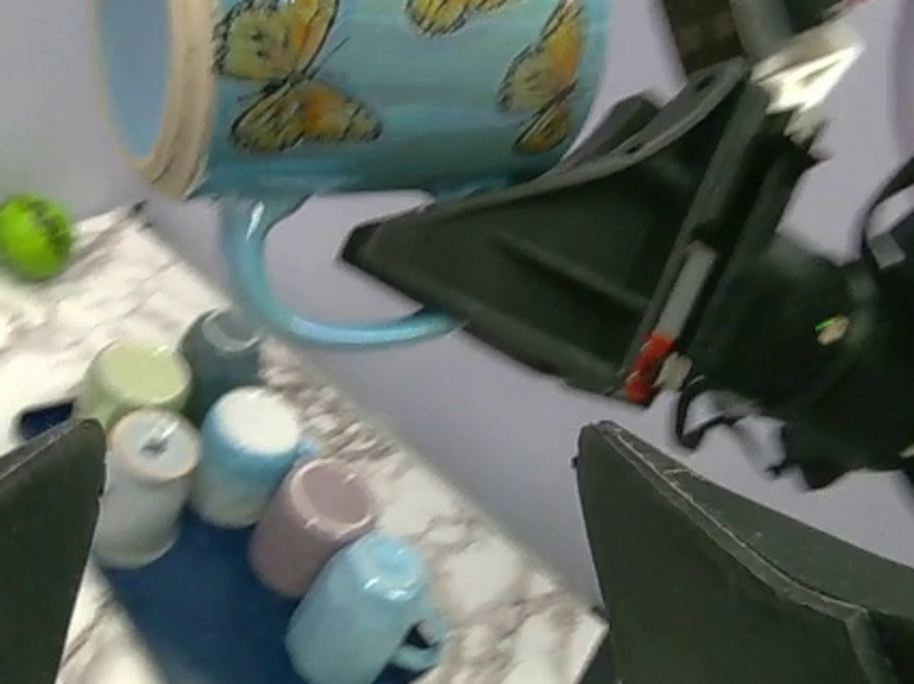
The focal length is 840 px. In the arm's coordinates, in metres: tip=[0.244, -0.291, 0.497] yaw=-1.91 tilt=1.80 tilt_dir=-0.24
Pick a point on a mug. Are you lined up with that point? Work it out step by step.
Mug: pixel (370, 16)
Spot straight below the gripper: below the picture
Offset right in the picture ≈ -0.015 m
Offset up in the picture ≈ 0.079 m
Picture right, in the arm's axes = (cos(yaw), sin(yaw)) = (cos(-1.91), sin(-1.91)) = (-0.333, -0.943)
Picture up, in the arm's axes = (-sin(yaw), cos(yaw)) = (0.943, -0.333)
Move = offset right × picture right + offset up × picture up = -0.015 × (-0.333, -0.943) + 0.079 × (0.943, -0.333) = (0.079, -0.012) m
Target = tip + move = (0.244, -0.291) + (0.079, -0.012) = (0.323, -0.303) m
Length of the move = √(0.079² + (-0.012)²) = 0.080 m
Lined up (within 0.02 m)? 0.080 ≥ 0.02, so no
